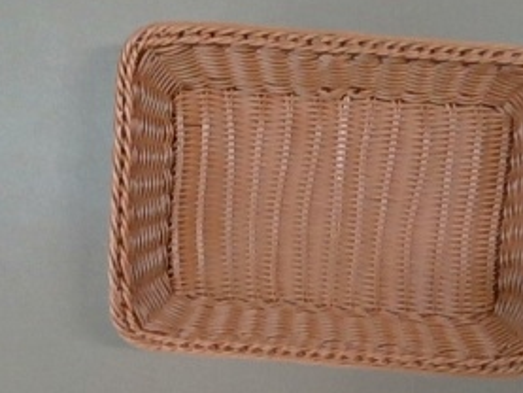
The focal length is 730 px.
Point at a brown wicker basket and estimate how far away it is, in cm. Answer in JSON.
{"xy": [337, 199], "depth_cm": 60.0}
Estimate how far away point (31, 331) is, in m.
0.621
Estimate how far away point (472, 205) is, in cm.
59.7
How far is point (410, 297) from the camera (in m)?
0.609
